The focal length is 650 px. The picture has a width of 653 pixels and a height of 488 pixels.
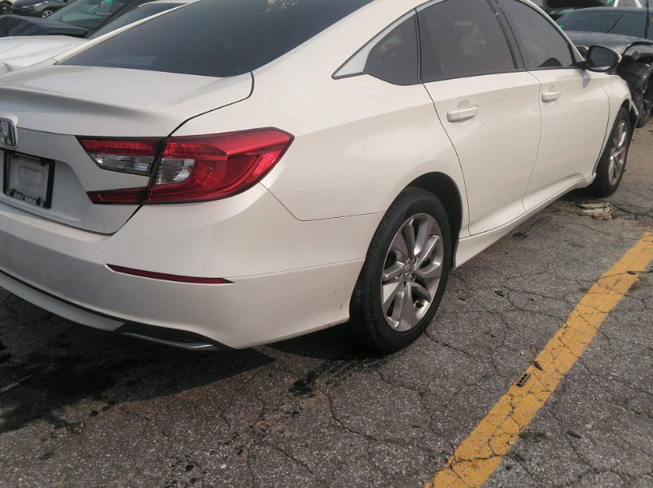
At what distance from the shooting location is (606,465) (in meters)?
2.37

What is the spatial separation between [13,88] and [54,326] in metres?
1.20

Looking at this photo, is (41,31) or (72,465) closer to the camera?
(72,465)

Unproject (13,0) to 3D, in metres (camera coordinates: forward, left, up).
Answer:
(25.55, 12.58, 9.82)

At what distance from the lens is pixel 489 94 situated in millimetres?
3257

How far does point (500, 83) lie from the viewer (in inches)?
133

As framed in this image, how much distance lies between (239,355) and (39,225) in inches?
42.2

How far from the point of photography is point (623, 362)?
3061 millimetres

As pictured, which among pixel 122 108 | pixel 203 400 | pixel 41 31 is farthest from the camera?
pixel 41 31

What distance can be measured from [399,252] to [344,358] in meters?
0.56

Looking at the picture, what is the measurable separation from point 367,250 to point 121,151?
101 cm

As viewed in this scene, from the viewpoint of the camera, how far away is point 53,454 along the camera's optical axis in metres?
2.27

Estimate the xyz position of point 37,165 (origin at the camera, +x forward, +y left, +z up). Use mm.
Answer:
(2376, 1073, 292)

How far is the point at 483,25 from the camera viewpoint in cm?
354

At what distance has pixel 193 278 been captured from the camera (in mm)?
2105

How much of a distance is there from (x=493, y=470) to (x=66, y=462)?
4.84 ft

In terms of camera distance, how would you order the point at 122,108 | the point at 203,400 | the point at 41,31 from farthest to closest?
1. the point at 41,31
2. the point at 203,400
3. the point at 122,108

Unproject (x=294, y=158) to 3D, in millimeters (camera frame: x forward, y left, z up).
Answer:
(2225, 110, 293)

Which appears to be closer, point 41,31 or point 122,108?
point 122,108

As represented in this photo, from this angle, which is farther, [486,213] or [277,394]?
[486,213]

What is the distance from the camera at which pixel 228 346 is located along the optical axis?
2.28 metres

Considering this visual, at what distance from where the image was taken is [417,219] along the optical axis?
9.43 ft

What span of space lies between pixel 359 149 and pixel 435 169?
0.50 meters
